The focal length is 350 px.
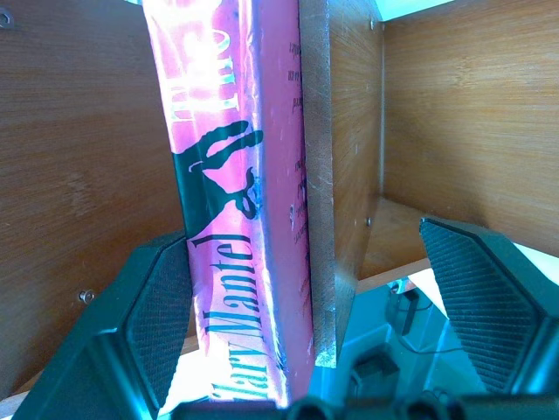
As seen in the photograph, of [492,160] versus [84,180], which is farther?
[492,160]

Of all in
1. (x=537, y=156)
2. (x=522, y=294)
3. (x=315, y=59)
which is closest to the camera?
(x=522, y=294)

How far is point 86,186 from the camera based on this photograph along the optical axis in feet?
0.618

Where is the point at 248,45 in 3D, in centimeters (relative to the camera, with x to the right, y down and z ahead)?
(-0.6, -3.4, 7.0)

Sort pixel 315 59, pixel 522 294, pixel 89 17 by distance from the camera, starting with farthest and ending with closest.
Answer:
pixel 89 17
pixel 315 59
pixel 522 294

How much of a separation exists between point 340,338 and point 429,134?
0.753ft

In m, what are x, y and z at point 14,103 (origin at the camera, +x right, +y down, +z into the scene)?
(-0.118, -0.048, 0.151)

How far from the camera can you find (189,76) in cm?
7.6

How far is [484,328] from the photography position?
3.03 inches

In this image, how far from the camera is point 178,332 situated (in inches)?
3.58

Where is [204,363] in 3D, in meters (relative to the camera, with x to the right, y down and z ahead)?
(-0.023, 0.047, 0.106)

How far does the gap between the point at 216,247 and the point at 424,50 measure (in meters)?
0.284

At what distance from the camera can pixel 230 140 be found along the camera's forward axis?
0.252ft

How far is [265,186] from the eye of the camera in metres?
0.078

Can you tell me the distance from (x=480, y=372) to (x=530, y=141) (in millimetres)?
211

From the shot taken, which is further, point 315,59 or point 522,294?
point 315,59

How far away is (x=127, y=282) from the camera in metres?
0.074

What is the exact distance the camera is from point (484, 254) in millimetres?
77

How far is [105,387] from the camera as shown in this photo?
64mm

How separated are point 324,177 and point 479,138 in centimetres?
21.0

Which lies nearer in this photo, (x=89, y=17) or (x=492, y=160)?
(x=89, y=17)

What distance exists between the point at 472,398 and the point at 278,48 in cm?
7.8

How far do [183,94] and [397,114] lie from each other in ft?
0.974
